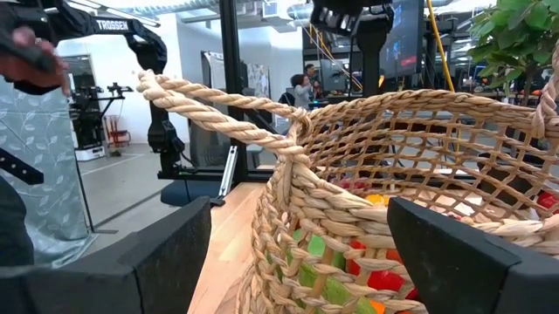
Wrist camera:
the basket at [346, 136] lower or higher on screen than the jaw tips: Higher.
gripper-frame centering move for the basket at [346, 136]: Right 78 millimeters, down 46 millimeters.
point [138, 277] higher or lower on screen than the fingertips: Lower.
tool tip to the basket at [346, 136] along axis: 258 millimeters.
